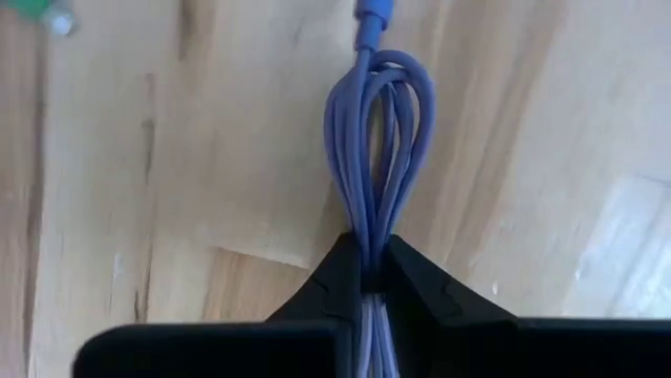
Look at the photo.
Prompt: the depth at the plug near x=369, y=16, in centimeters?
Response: From the viewpoint of this photo, the plug near x=369, y=16 is 9.3 centimeters away.

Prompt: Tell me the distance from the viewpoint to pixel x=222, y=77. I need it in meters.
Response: Looking through the camera, pixel x=222, y=77 is about 0.099 meters away.

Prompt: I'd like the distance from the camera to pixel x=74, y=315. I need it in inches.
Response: The camera is separated from pixel x=74, y=315 by 4.5 inches.

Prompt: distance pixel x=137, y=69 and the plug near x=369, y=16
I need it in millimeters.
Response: distance from pixel x=137, y=69 to the plug near x=369, y=16 is roughly 68 millimeters

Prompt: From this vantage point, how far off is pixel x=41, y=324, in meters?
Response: The distance between the lens and pixel x=41, y=324 is 0.115 meters.

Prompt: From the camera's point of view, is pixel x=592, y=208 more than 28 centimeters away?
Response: no

